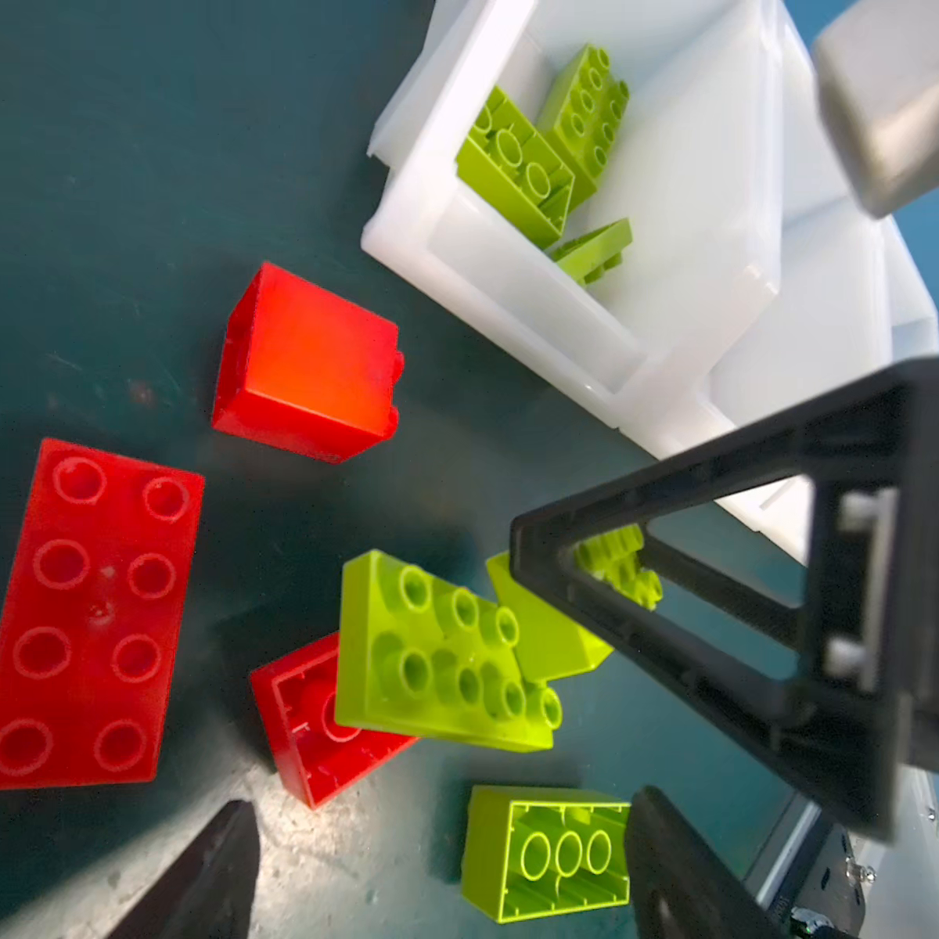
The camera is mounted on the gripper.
[request] If the photo is revealed on screen with an upward wipe, which of the green brick near [427, 670] or the red cube near [313, 360] shows up first?
Options: the red cube | the green brick
[reply] the green brick
[request] If this image were a map with north pointing up, which of the red cube near [313, 360] or the green brick near [427, 670] would lie further north?
Options: the red cube | the green brick
[reply] the red cube
